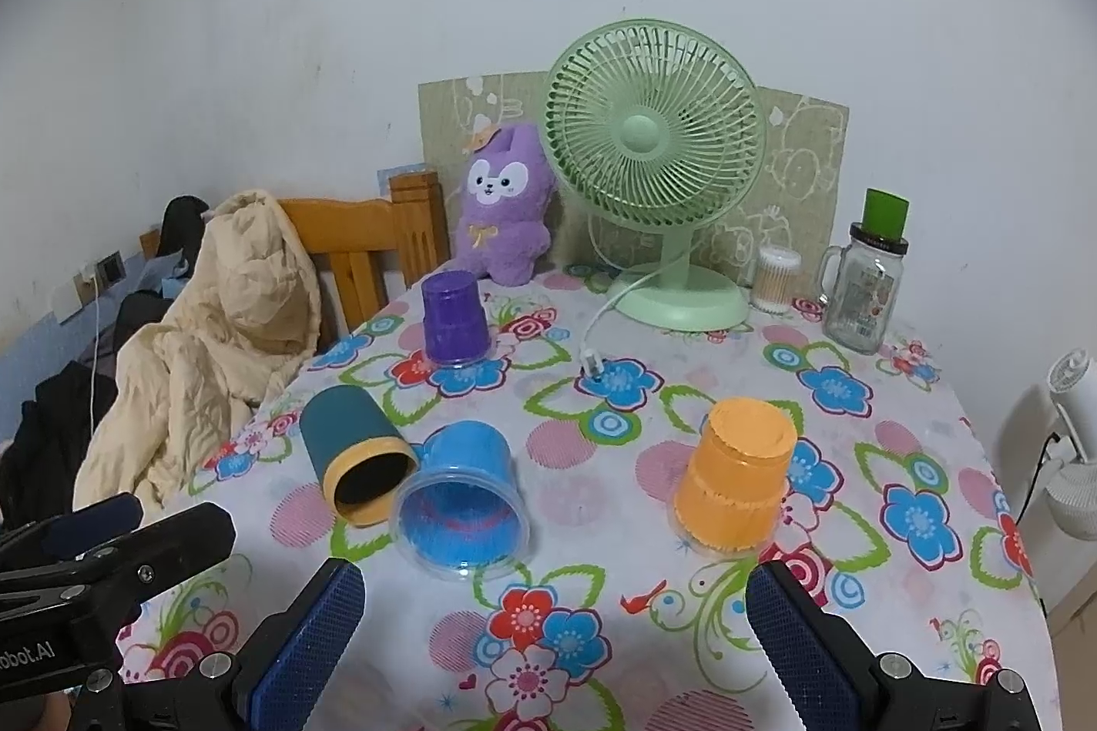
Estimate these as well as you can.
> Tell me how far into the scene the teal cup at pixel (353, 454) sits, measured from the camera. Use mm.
It's roughly 269 mm from the lens.
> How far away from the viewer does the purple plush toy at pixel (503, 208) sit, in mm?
The depth is 546 mm.
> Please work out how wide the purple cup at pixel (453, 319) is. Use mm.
Close to 61 mm.
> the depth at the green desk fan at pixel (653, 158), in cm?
Estimated at 35.8 cm.
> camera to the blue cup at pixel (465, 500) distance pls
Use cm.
It's 29.3 cm away.
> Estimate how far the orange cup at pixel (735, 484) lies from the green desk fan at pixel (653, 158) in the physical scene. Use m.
Roughly 0.290 m in a straight line.
